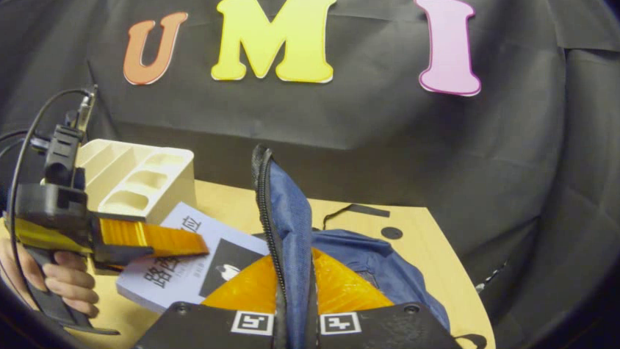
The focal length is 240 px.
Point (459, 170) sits 562 millimetres from the camera.
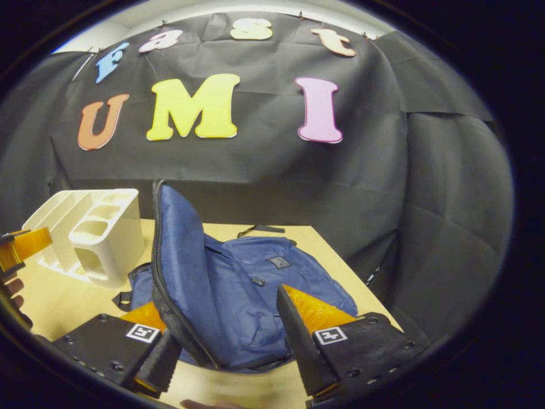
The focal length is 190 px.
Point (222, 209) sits 663 millimetres from the camera.
